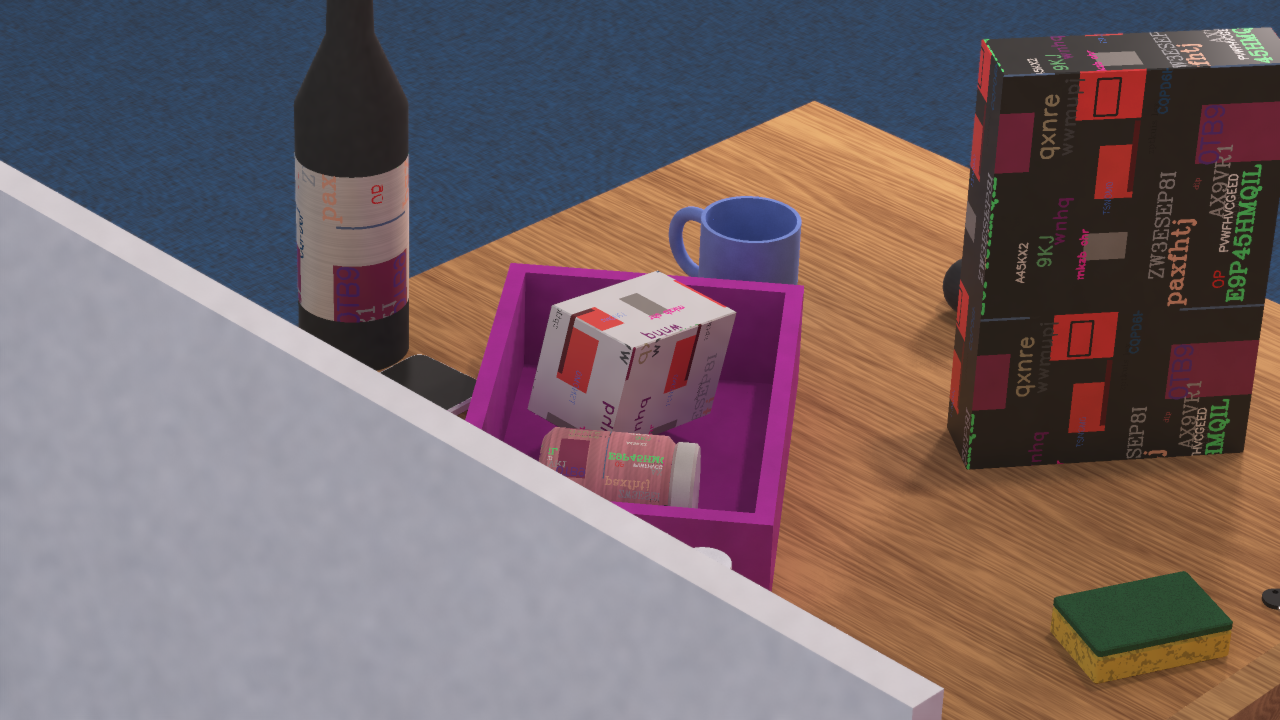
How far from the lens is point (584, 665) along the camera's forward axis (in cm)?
154.2

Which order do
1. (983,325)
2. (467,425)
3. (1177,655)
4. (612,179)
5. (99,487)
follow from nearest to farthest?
(467,425), (99,487), (1177,655), (983,325), (612,179)

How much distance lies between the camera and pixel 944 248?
249.1cm

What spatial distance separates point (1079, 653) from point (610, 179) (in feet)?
7.932

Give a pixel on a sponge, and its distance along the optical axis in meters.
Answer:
[1140,627], 2.026 meters

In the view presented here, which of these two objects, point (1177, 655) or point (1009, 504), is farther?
point (1009, 504)

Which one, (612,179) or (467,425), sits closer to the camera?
(467,425)

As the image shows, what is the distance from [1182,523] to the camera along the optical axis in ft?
7.139

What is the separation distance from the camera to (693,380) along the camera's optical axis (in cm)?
218.7

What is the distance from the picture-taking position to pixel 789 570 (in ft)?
6.939

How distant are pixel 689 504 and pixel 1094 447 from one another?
1.041ft

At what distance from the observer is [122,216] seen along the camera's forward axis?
4.262 m

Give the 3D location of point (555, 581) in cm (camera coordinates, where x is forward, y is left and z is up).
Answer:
(153.6, 3.8, -10.1)

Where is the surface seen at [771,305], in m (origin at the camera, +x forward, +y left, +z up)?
(2.276, -0.089, 0.037)

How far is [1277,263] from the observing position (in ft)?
13.941

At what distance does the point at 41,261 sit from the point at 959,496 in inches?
27.31

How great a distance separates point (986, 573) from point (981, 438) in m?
0.125

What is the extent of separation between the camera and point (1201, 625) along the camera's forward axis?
2030mm
